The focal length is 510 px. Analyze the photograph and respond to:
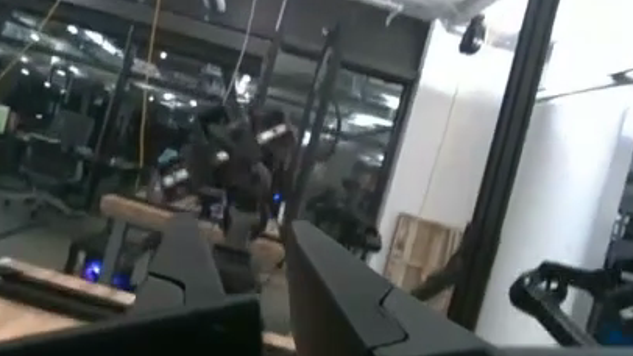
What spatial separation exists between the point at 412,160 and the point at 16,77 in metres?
3.723

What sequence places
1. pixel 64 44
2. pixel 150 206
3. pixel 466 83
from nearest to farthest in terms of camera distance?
pixel 150 206
pixel 64 44
pixel 466 83

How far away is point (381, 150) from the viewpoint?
16.124ft

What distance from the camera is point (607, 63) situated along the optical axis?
3854 mm

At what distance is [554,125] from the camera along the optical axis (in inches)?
155.42

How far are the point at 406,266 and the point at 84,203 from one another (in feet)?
9.799

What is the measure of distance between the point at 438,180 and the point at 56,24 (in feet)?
12.589

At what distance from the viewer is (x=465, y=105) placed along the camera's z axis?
16.264ft

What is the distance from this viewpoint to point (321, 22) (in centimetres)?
477.1

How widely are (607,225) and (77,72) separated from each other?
4451 millimetres

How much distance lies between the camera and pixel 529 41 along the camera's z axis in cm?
80.7

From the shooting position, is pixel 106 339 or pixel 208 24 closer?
pixel 106 339

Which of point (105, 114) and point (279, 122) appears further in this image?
point (105, 114)

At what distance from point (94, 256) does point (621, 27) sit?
12.509 feet

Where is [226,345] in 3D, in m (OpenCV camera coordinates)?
(-0.008, 0.015, 0.044)

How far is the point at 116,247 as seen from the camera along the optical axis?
201.5cm

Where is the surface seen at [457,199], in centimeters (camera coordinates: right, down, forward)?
(130.5, 19.1, 498.2)

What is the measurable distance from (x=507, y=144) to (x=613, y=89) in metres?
3.711

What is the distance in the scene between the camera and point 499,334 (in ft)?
12.535

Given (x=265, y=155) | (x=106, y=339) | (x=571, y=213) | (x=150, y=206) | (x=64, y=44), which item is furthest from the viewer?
(x=64, y=44)

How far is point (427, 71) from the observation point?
4.943 metres

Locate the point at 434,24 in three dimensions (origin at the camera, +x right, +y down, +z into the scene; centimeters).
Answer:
(110.3, -146.7, 492.5)

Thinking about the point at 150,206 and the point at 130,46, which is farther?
the point at 130,46
